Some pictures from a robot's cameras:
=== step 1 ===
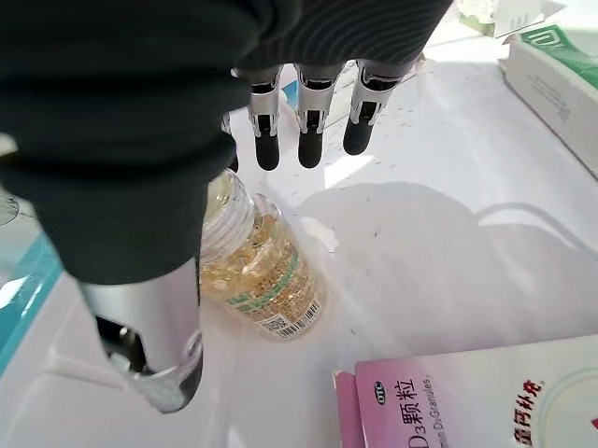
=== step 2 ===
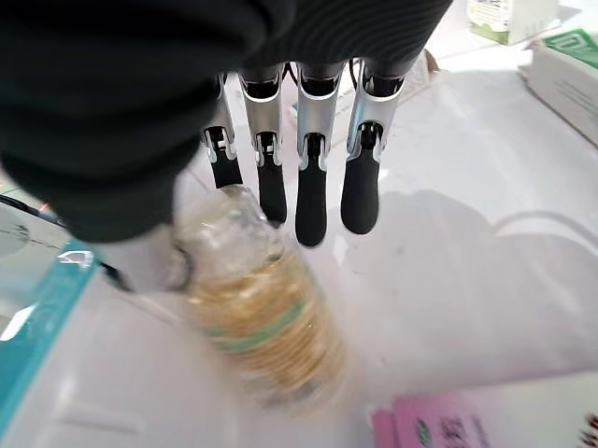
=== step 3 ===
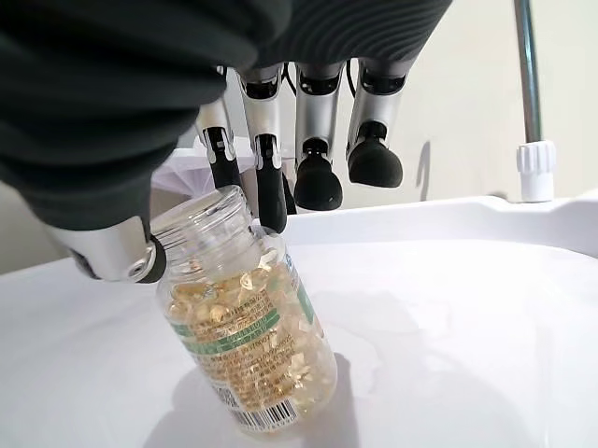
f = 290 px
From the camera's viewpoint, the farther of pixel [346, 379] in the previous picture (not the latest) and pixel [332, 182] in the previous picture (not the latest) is pixel [332, 182] in the previous picture (not the latest).
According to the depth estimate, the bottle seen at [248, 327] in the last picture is 3 inches from the camera.
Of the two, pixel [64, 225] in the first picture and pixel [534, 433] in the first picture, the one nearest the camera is pixel [64, 225] in the first picture.
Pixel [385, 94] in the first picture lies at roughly 5 inches from the camera.
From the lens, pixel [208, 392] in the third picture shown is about 6 inches away.
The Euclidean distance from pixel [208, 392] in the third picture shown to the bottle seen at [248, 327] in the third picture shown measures 4 inches.
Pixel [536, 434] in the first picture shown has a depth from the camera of 3 inches.
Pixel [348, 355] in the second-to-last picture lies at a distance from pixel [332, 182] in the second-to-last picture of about 5 inches.
